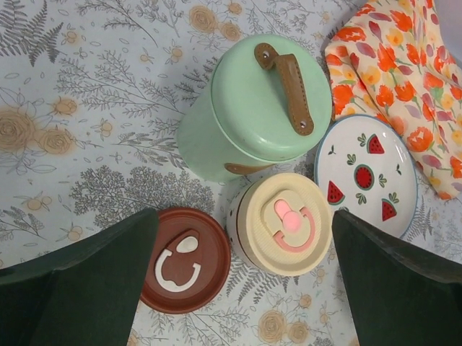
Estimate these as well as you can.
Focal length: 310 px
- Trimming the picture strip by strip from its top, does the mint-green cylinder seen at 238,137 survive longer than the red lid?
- no
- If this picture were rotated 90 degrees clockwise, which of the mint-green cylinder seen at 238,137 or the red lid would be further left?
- the red lid
